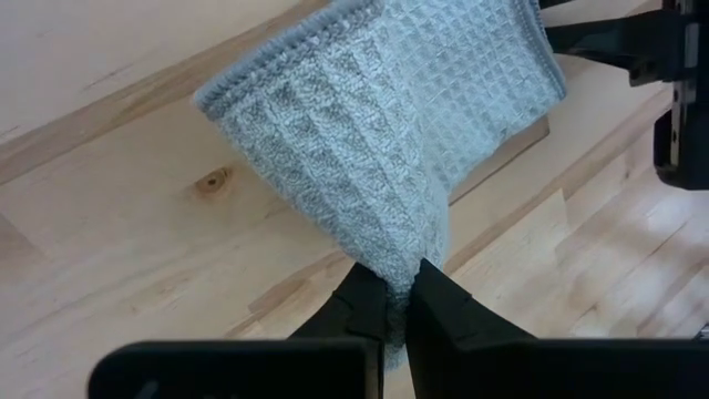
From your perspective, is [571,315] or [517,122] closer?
[517,122]

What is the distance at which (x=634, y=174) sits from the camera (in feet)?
0.975

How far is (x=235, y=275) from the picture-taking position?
172 mm

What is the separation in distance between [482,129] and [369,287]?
0.417 ft

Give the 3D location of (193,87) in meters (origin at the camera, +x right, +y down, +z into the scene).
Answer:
(-0.067, -0.048, 0.146)

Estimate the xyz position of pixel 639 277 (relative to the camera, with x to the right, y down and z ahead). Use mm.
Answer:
(271, 71, 341)

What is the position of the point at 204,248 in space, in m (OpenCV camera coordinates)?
(-0.070, 0.021, 0.163)

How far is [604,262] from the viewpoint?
1.013 feet

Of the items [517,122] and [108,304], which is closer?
[108,304]

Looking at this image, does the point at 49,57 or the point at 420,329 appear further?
the point at 49,57

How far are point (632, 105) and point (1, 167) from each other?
1.229ft

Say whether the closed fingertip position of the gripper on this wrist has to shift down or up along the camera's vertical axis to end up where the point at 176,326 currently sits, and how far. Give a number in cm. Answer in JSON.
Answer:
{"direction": "down", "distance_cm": 3.8}

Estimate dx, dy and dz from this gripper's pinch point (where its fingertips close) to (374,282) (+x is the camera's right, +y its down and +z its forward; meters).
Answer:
(-0.006, -0.001, -0.026)

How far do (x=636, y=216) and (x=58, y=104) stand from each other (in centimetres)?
40.3

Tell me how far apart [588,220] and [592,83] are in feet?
0.346

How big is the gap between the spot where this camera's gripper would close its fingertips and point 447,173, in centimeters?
8.3

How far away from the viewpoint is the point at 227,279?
17.1cm

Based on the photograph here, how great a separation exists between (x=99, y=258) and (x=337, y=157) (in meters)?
0.125

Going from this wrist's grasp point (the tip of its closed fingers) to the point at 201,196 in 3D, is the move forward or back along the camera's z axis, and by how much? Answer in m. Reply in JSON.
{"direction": "forward", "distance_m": 0.048}

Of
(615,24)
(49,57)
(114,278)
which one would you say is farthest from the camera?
(615,24)

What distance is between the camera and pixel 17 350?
141mm

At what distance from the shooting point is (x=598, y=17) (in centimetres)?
23.7

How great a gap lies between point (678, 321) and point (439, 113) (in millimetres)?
437

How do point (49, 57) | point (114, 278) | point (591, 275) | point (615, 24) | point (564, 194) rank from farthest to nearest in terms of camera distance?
1. point (591, 275)
2. point (564, 194)
3. point (615, 24)
4. point (114, 278)
5. point (49, 57)

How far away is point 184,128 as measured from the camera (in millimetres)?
148

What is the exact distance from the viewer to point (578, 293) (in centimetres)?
30.3

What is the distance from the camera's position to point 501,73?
0.570 ft
